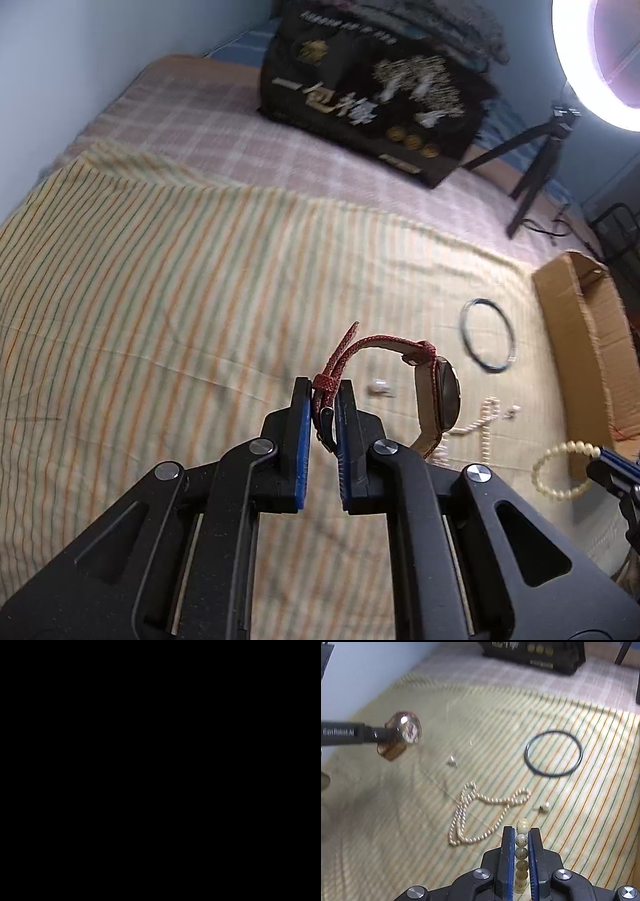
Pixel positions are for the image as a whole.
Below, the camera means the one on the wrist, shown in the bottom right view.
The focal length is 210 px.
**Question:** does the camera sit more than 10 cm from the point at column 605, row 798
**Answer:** Yes

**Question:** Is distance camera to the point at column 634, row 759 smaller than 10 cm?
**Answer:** No

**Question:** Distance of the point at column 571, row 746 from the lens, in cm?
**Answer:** 23.8 cm

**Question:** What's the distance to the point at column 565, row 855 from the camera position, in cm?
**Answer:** 17.5 cm

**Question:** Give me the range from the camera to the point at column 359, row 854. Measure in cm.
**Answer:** 24.7 cm

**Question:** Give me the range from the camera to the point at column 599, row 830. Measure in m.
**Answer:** 0.173 m

